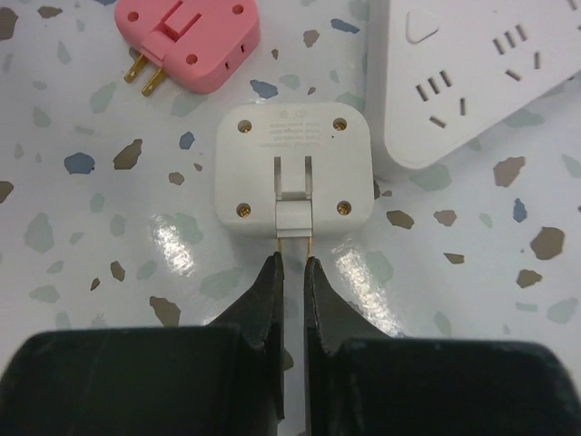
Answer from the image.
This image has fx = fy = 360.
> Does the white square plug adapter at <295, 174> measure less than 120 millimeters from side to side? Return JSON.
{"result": true}
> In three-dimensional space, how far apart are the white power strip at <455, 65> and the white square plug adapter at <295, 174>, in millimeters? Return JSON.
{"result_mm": 85}
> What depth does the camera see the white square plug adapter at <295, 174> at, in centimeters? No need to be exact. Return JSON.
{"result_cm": 14}
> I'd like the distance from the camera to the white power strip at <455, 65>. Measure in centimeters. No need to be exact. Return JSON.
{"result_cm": 15}
